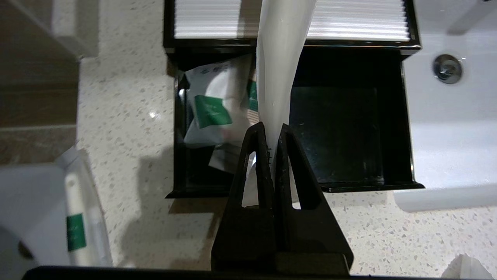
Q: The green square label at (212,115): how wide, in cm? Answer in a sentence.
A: The span of the green square label at (212,115) from edge to edge is 2.4 cm.
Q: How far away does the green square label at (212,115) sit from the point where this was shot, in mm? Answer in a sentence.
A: From where the picture was taken, the green square label at (212,115) is about 216 mm away.
